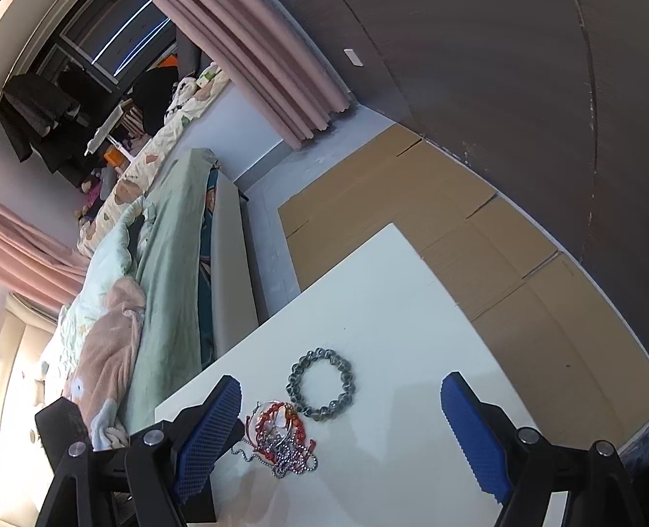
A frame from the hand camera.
How far from the spot at pixel (479, 242) is the spot at pixel (396, 403)?
[A] 913 mm
[B] 459 mm
[C] 647 mm
[C]

Figure out whether the spot at pixel (396, 403) or the spot at pixel (372, 361) is nearer the camera.
[A] the spot at pixel (396, 403)
[B] the spot at pixel (372, 361)
[A]

Looking at this photo, is the spot at pixel (363, 477) or the spot at pixel (479, 242) farther from where the picture was taken?
[A] the spot at pixel (479, 242)
[B] the spot at pixel (363, 477)
[A]

Which sits further from the lens, the spot at pixel (380, 88) or the spot at pixel (123, 378)?
[A] the spot at pixel (380, 88)
[B] the spot at pixel (123, 378)
[A]

Is it more than 780 mm from the camera to the spot at pixel (238, 360)?
[A] No
[B] Yes
[A]

